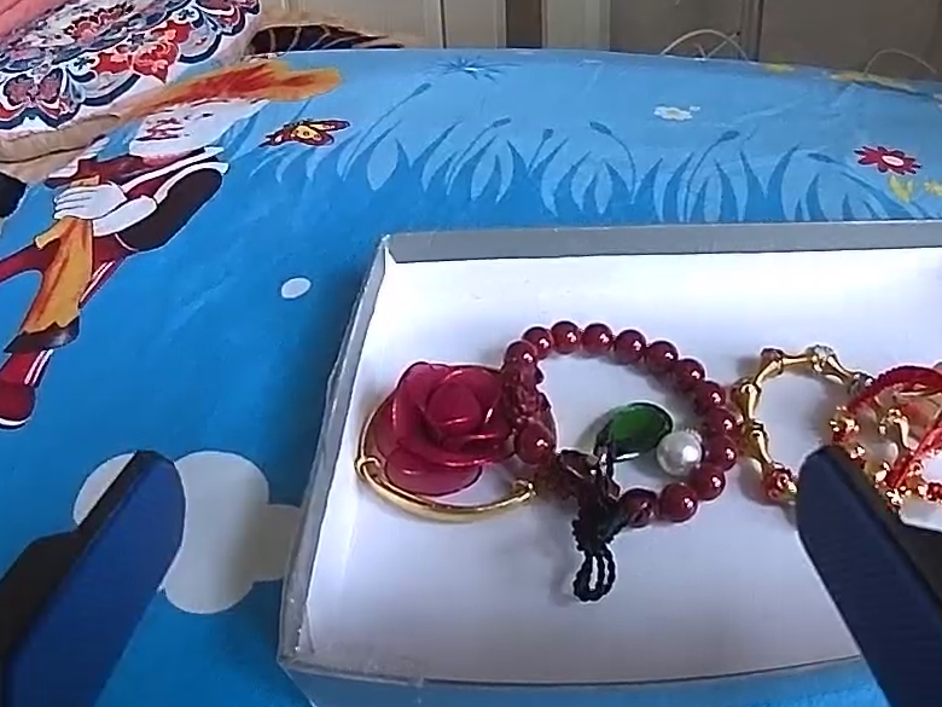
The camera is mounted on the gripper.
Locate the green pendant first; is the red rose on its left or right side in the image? left
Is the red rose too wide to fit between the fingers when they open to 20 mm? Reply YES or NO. YES
